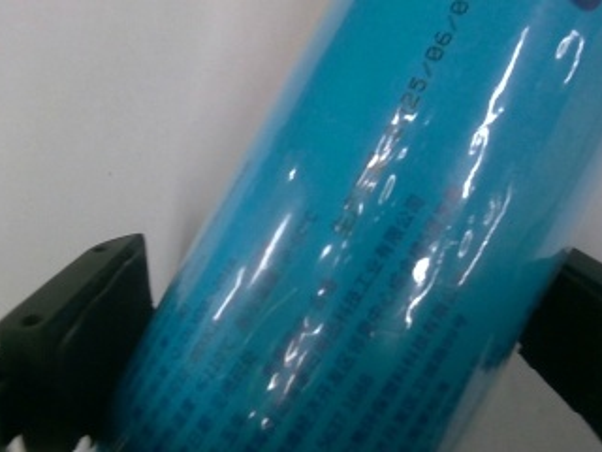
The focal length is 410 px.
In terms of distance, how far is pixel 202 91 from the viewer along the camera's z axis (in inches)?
4.64

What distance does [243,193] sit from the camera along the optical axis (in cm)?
6.3

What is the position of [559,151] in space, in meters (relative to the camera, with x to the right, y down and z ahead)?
(0.036, -0.010, 0.058)

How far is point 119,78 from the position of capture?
12.0 cm

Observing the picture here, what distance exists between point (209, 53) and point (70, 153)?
0.167ft

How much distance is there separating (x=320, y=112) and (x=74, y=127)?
0.304 feet

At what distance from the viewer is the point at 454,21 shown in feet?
0.183

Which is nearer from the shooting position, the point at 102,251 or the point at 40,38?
the point at 102,251

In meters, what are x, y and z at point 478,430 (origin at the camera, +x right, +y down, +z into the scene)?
(0.045, 0.052, 0.105)

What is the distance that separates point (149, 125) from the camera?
0.118 m

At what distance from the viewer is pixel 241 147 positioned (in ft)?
0.379

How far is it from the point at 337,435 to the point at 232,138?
0.084 m

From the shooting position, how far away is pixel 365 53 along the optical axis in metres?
0.060

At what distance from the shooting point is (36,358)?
5.5cm

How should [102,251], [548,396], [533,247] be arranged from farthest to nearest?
[548,396]
[102,251]
[533,247]

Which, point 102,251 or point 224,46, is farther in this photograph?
point 224,46
